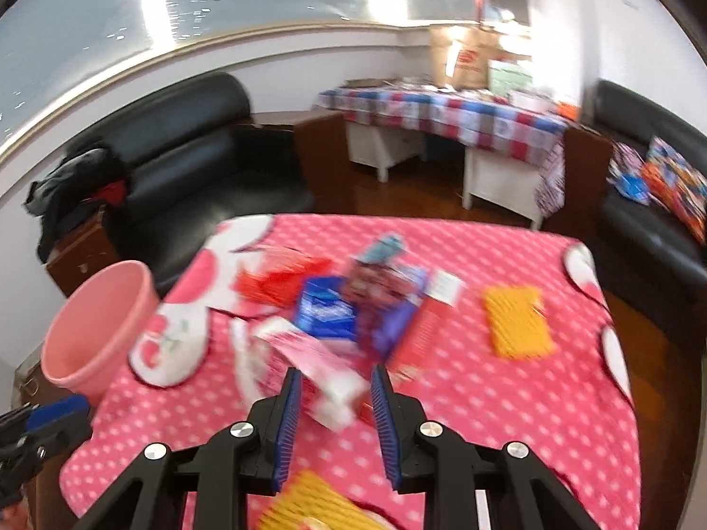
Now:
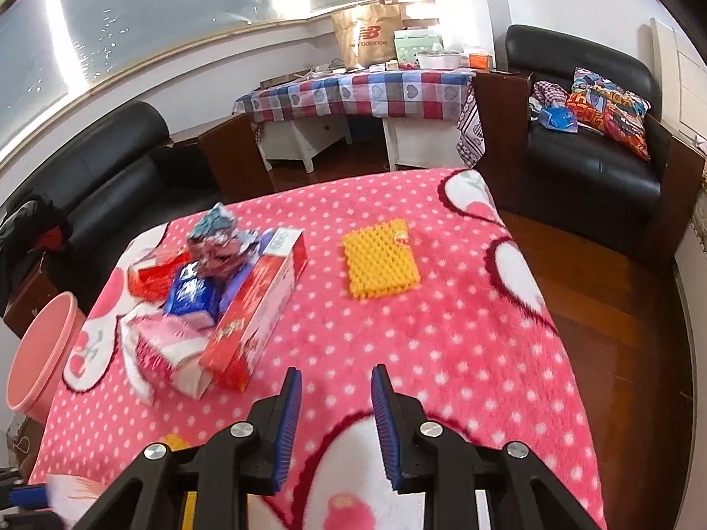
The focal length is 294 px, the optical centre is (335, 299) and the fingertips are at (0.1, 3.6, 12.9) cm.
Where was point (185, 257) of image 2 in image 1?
[316, 269]
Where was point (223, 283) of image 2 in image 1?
[376, 315]
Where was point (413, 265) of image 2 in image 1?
[546, 335]
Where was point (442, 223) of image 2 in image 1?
[563, 296]
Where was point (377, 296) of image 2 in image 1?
[516, 358]
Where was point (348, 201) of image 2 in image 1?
[483, 251]
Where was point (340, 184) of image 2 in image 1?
[473, 229]
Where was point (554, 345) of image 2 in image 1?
[632, 423]
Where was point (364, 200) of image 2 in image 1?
[499, 254]
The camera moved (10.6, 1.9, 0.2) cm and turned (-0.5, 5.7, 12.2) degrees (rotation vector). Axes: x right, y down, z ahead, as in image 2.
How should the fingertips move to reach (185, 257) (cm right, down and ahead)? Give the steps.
Match in image 1: (316, 269)
Lens distortion: too large to triangulate
Estimated depth: about 28.7 cm
Right of the camera: about -16.3 cm
Down from the camera: about -4.5 cm
From the fingertips = (right, down, depth) - fingertips = (-16.3, -4.5, 28.7) - (0.1, 3.6, 12.9) = (-16.4, -8.1, 15.8) cm
Between the fingers? no
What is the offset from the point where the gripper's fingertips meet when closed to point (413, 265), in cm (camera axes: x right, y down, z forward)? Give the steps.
Match in image 1: (546, 335)
Lens distortion: too large to triangulate
Estimated depth: about 22.3 cm
Right of the camera: about 6.1 cm
Down from the camera: about -2.6 cm
From the fingertips = (right, down, depth) - fingertips = (6.1, -2.6, 22.3) - (0.1, 3.6, 12.9) = (6.0, -6.2, 9.4) cm
Between the fingers? no
